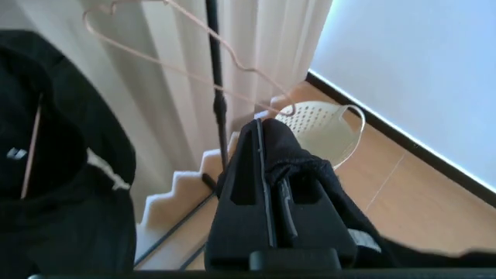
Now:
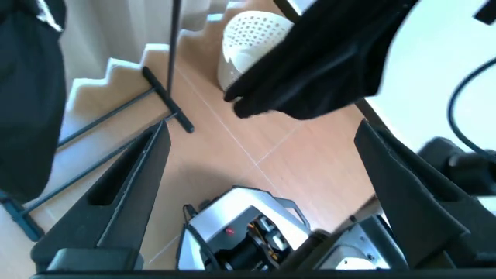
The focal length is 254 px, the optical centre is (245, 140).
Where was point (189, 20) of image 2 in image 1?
[237, 124]
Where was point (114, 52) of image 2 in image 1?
[177, 168]
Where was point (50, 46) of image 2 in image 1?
[122, 199]
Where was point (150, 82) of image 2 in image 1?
[210, 187]
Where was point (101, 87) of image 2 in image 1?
[169, 198]
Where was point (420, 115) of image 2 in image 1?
out of view
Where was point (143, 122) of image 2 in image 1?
[208, 228]
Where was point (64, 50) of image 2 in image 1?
[137, 178]
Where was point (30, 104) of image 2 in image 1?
[105, 263]
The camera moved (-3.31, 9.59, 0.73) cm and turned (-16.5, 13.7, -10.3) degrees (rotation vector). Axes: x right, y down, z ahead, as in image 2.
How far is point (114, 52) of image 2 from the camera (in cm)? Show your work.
Match in image 1: (177, 168)
Lens distortion: small
Without the rotation = (177, 168) rotated by (16.5, -13.7, 10.3) degrees = (106, 73)
Shift in y = 73 - 52 = 21 px
Pixels from centre = 73 - 140 = -67 px
Depth = (focal length * move down - pixels from centre * move ahead) / shift = (254 * 9.59 - (-67) * 0.73) / 21 = (2435.86 - (-48.91)) / 21 = 2484.77 / 21 = 118.3 cm
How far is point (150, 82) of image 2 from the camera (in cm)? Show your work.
Match in image 1: (210, 187)
Lens distortion: small
Without the rotation = (210, 187) rotated by (16.5, -13.7, 10.3) degrees = (143, 101)
Shift in y = 101 - 82 = 19 px
Pixels from centre = 101 - 140 = -39 px
Depth = (focal length * move down - pixels from centre * move ahead) / shift = (254 * 9.59 - (-39) * 0.73) / 19 = (2435.86 - (-28.47)) / 19 = 2464.33 / 19 = 129.7 cm
